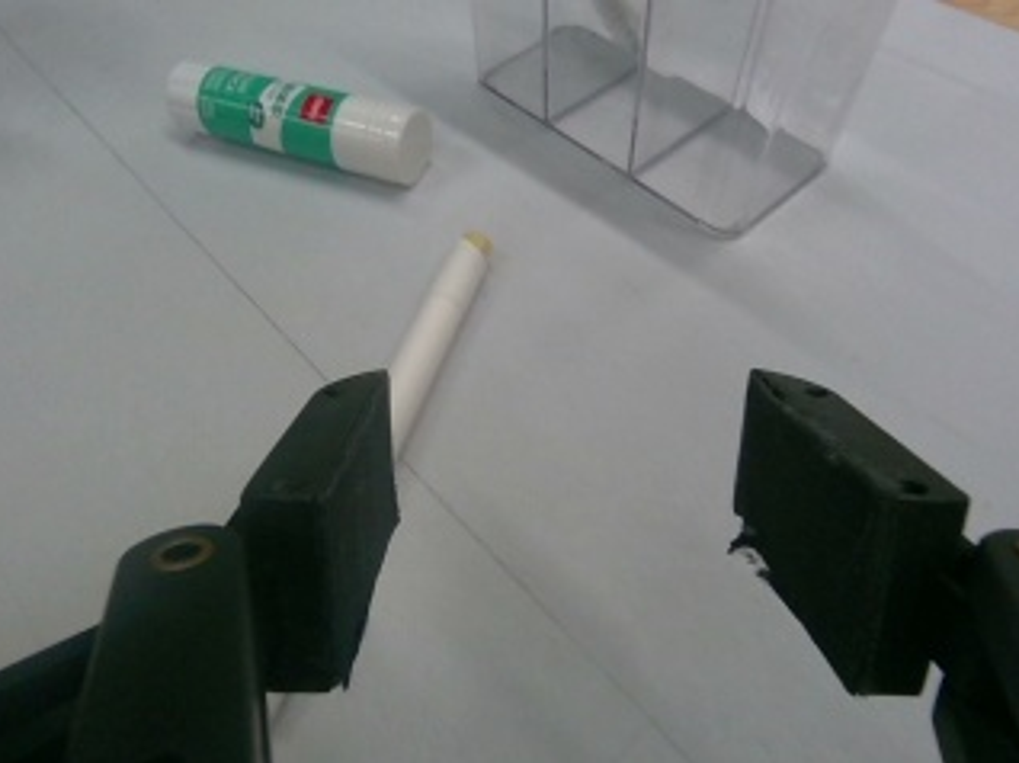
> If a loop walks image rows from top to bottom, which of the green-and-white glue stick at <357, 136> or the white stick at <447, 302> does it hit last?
The white stick
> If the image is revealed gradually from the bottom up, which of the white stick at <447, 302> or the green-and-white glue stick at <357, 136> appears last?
The green-and-white glue stick
